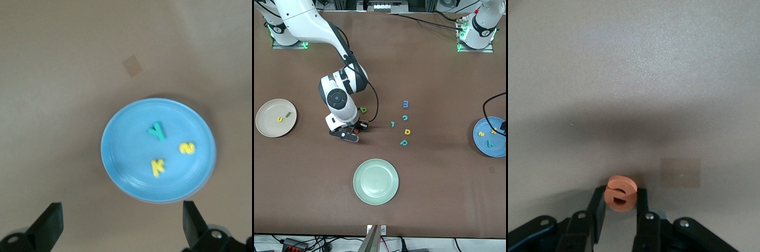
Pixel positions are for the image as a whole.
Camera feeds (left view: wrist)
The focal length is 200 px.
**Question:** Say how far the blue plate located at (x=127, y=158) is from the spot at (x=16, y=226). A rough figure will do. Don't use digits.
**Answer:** thirty-five centimetres

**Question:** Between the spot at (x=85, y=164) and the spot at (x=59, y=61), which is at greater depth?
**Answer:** the spot at (x=85, y=164)

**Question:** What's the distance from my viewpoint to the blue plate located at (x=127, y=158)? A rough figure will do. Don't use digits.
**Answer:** thirty-eight centimetres

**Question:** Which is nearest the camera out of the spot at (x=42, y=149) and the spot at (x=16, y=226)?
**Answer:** the spot at (x=42, y=149)

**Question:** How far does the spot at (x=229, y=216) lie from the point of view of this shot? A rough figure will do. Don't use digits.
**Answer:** thirty-nine centimetres

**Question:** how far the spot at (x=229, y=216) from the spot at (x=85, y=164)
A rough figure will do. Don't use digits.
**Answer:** thirty-one centimetres

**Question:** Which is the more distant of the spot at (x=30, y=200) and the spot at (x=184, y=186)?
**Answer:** the spot at (x=30, y=200)

